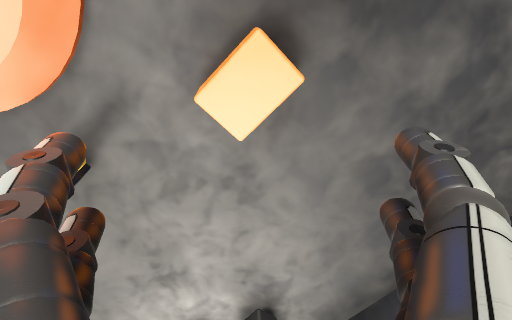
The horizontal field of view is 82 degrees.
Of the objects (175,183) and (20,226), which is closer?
(20,226)

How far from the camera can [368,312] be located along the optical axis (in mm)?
379

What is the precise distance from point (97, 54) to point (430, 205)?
25.0 centimetres

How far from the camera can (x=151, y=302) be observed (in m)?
0.36

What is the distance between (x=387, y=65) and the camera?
0.820ft

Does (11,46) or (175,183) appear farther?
(175,183)

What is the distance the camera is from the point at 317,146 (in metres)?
0.28

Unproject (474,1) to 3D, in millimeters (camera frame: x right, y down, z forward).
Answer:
(172, -125, 232)

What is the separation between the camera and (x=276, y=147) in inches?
10.92

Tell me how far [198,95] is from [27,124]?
0.526ft

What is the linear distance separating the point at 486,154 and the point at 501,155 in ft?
0.05

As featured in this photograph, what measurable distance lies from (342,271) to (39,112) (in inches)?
13.84

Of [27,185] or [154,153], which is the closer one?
[27,185]

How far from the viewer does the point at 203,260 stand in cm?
33.3

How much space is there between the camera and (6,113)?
24.9cm

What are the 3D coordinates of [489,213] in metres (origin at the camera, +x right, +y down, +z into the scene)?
(0.054, 0.012, 0.068)

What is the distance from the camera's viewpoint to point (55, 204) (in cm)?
8.2

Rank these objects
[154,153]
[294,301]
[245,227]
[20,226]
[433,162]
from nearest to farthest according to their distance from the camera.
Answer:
1. [20,226]
2. [433,162]
3. [154,153]
4. [245,227]
5. [294,301]

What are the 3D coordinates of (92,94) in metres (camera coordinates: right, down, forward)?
(-0.137, -0.055, 0.246)

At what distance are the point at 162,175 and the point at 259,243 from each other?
12.9 centimetres

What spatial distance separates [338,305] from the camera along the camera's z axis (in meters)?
0.38

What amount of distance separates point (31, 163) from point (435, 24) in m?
0.28

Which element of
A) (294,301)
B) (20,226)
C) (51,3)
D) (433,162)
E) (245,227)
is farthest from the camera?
(294,301)
